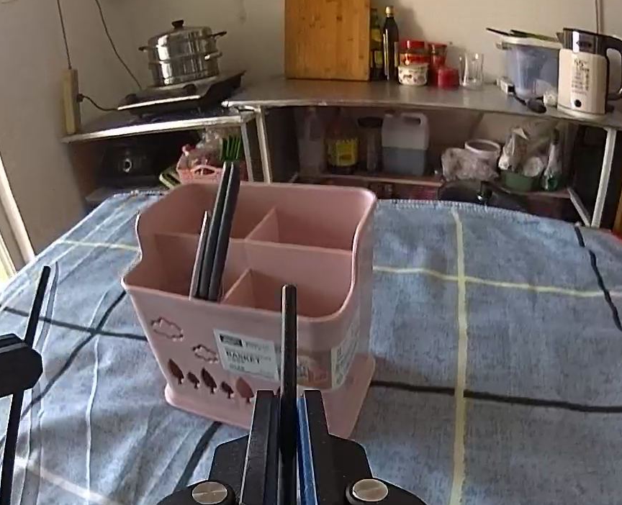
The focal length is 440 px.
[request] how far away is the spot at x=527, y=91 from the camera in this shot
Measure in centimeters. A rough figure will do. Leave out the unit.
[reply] 118
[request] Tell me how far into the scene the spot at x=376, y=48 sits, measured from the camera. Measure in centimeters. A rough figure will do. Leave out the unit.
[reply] 140
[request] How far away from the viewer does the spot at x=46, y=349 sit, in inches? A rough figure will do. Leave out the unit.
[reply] 14
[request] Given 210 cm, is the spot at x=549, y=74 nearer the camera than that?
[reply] Yes
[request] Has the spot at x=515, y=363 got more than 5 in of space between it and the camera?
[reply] Yes
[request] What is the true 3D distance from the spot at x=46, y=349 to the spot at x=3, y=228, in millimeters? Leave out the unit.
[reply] 1187
